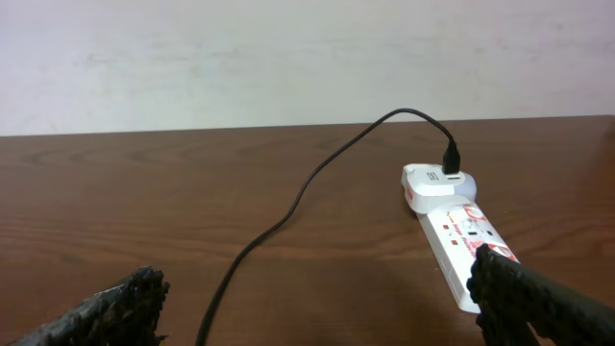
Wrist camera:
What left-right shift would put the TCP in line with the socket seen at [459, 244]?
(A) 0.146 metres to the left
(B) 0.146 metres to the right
(B) 0.146 metres to the right
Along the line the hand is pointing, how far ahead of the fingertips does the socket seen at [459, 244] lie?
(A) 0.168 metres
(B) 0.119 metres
(A) 0.168 metres
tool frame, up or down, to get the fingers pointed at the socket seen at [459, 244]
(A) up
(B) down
(B) down
